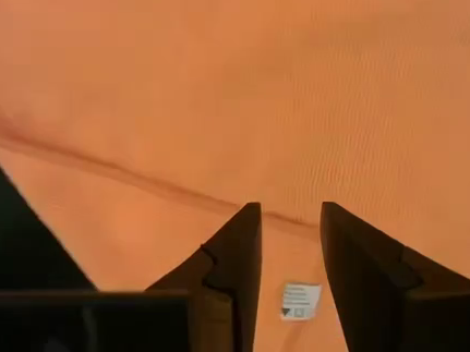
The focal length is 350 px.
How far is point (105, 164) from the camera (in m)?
0.186
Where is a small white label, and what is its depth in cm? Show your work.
Location: (299, 301)
Endpoints: (282, 301), (318, 301)
Apparent size = 318 - 282 = 36 px
True size ≈ 2.0 cm
Depth = focal length · true size / apparent size = 350 · 2.0 / 36 = 19.4 cm
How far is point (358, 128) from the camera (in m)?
0.172
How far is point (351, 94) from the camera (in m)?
0.169
